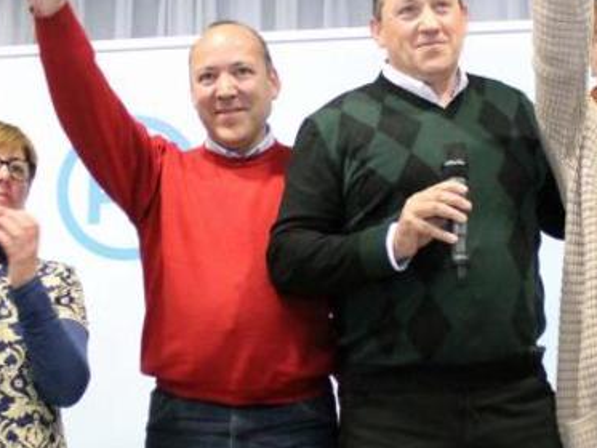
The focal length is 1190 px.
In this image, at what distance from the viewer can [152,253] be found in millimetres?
2165

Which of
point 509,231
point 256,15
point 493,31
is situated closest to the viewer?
point 509,231

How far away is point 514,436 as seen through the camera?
1815 mm

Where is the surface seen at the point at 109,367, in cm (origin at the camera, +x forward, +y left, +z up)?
(317, 50, -38)

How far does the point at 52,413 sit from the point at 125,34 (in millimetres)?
2569

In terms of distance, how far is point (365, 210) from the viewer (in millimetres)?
1939

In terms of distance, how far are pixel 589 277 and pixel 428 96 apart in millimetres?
402

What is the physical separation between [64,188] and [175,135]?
1.10ft

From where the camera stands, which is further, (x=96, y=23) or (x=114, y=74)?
(x=96, y=23)

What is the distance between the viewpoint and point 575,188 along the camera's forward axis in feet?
6.45

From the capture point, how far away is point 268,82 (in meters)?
2.23

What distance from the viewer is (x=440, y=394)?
5.97 ft

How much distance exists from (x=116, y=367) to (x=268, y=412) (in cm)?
124

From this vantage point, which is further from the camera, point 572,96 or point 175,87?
point 175,87

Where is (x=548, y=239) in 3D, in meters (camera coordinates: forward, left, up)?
(3.12, -0.66, -0.04)

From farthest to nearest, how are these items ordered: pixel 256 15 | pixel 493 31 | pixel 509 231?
pixel 256 15, pixel 493 31, pixel 509 231

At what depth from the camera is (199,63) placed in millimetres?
2195

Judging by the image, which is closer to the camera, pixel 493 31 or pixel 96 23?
pixel 493 31

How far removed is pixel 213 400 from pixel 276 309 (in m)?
0.19

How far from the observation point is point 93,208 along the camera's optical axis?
3.25 m

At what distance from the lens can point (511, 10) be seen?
165 inches

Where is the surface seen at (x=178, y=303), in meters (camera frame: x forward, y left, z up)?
(2.08, 0.21, -0.14)

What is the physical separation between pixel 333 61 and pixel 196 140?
17.1 inches
